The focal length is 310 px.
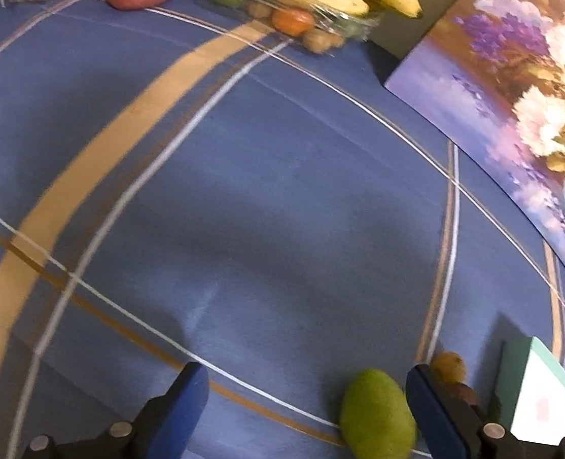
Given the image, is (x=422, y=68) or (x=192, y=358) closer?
(x=192, y=358)

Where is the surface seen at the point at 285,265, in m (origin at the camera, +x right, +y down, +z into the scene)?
(0.001, 0.018, 0.160)

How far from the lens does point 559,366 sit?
0.18m

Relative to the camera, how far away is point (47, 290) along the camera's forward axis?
0.11 metres

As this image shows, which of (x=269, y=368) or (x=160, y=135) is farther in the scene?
(x=160, y=135)

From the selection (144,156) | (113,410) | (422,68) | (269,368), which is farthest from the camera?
(422,68)

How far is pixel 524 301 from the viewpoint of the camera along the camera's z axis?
0.23m

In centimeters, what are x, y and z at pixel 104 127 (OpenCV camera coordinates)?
(-10.5, -6.4, 15.7)

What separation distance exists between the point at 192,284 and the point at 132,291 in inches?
1.15

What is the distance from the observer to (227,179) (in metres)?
0.17

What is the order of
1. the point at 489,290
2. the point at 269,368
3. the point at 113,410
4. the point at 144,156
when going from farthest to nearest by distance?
the point at 489,290
the point at 144,156
the point at 269,368
the point at 113,410

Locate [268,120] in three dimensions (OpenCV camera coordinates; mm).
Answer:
(-10, -72, 198)

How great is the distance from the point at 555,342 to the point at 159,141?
0.41 m

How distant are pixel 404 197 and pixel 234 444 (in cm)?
19.2

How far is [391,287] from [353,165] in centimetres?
8.7

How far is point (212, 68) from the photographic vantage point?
0.20m

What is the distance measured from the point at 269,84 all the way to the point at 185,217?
0.12 metres

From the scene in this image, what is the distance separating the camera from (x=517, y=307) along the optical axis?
22.1 centimetres

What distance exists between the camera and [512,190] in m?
0.29

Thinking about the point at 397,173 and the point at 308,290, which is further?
the point at 397,173

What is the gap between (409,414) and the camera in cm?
11.6

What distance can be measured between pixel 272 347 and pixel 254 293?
0.090 ft

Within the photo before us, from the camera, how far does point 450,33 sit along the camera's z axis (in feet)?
0.71
